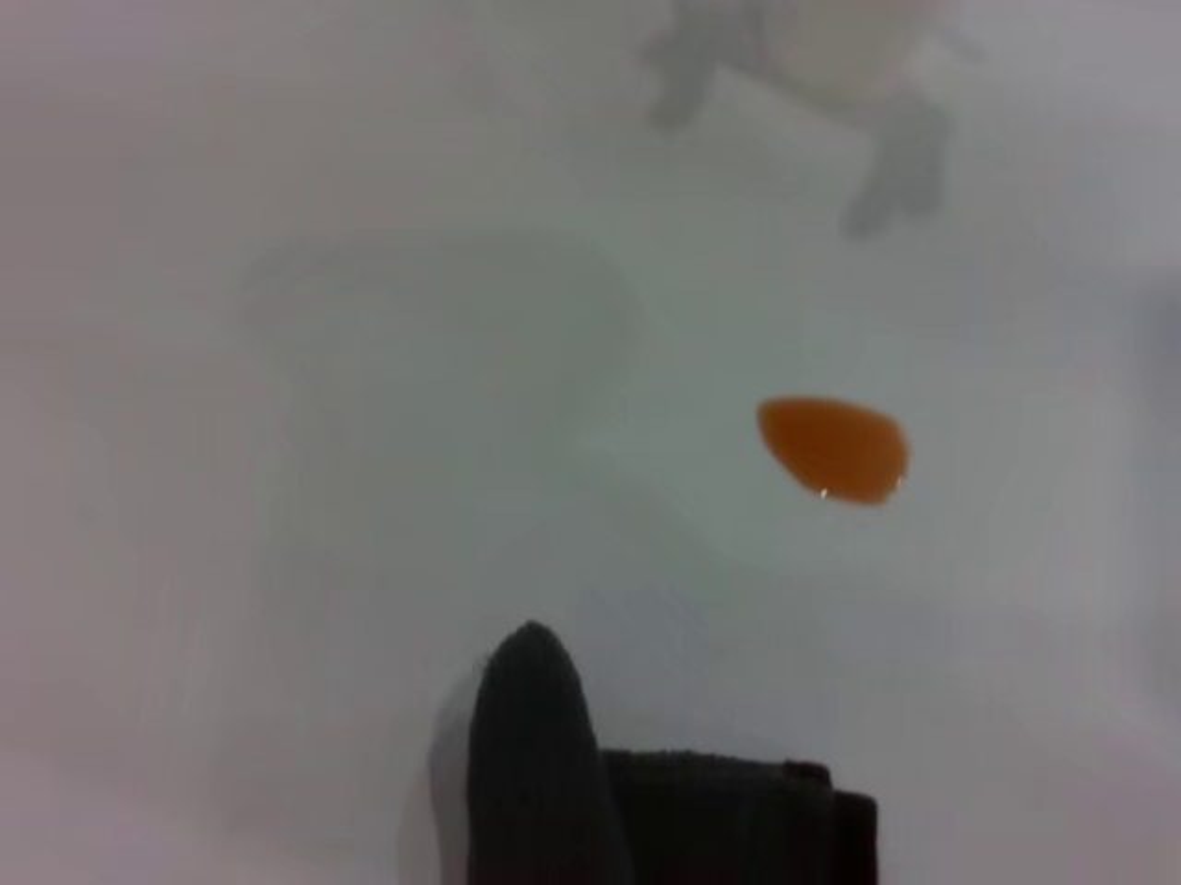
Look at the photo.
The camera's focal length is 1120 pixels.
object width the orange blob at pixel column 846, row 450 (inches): 1.5
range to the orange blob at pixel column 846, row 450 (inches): 11.8
